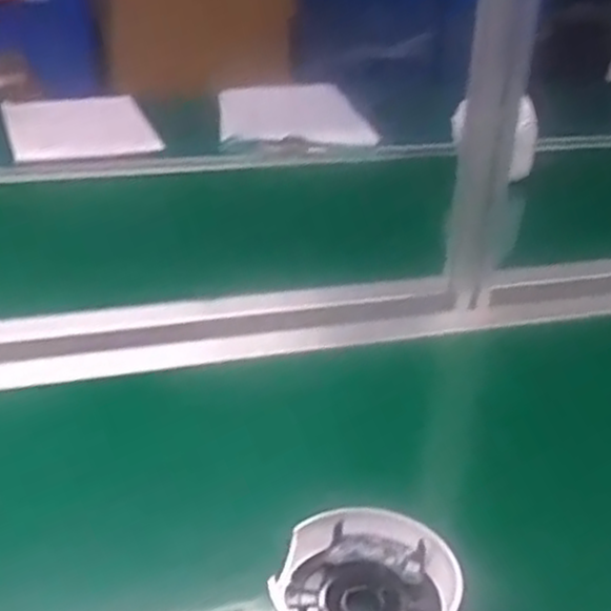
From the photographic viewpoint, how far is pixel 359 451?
101.0 centimetres

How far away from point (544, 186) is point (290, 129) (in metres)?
0.600

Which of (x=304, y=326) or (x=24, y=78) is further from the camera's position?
(x=24, y=78)

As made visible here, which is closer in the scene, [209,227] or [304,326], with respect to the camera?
[304,326]

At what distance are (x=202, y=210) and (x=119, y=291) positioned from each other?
206mm

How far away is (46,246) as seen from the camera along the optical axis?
140.4 centimetres

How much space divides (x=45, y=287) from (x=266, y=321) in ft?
1.986

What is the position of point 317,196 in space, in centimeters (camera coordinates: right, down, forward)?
(2.0, -17.0, 132.9)

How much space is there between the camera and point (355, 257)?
4.427 feet

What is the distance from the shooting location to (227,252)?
1413 mm

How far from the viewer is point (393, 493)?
993mm

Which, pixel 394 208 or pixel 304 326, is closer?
pixel 304 326

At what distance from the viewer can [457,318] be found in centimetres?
89.0

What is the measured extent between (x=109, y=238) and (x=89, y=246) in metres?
0.037

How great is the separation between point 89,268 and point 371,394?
2.140 feet

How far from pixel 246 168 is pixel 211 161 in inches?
2.18

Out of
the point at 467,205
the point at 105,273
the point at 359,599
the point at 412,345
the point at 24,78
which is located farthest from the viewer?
the point at 24,78

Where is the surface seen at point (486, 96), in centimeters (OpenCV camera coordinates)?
(17.2, -19.6, 79.4)

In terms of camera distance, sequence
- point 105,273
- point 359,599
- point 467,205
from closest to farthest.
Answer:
point 359,599 → point 467,205 → point 105,273

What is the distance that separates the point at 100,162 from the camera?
128.5 cm

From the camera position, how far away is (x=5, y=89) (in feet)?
8.372

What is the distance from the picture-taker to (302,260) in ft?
4.548

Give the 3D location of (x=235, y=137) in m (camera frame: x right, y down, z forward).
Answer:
(-0.106, -0.255, 1.306)
